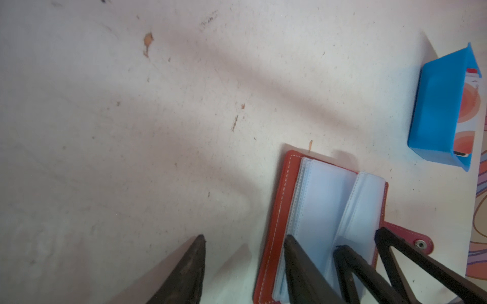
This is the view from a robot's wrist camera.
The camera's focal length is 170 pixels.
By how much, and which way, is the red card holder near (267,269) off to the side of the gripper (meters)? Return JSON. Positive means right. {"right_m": 0.016}
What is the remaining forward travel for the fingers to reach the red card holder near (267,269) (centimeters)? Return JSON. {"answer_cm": 0.7}
